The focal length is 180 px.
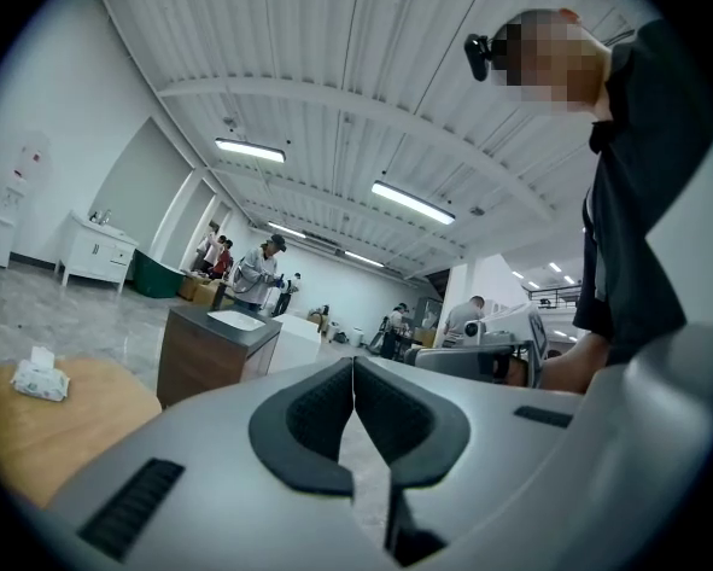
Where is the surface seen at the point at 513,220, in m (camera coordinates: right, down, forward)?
(2.421, -0.955, 2.185)

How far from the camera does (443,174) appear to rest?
194.7 cm

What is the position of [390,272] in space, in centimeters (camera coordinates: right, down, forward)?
(103.5, -40.4, 549.1)

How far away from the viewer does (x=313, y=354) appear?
2.320m

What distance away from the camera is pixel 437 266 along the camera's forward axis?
14.336ft

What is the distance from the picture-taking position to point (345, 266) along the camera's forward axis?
5383 mm

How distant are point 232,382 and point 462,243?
4.127 meters

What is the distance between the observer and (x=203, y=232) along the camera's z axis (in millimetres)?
3631

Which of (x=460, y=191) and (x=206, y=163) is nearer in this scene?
(x=460, y=191)

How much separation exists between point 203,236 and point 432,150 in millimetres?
5345

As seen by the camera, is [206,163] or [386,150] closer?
[386,150]

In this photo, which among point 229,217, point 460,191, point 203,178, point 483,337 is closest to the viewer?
point 483,337

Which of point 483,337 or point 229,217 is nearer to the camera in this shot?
point 483,337

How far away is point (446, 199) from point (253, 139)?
316.5 centimetres

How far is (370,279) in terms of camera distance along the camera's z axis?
215.86 inches

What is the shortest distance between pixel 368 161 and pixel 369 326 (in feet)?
14.532

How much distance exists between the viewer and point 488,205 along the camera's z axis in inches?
85.05

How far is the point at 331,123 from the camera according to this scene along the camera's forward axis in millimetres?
1660

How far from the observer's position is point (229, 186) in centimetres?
358.1

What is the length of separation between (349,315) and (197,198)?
5055 millimetres

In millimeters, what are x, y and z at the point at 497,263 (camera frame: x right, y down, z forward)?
(3277, -453, 3599)

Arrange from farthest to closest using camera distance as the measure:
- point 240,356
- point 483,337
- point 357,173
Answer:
point 357,173
point 240,356
point 483,337

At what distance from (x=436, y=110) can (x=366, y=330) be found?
17.133 ft
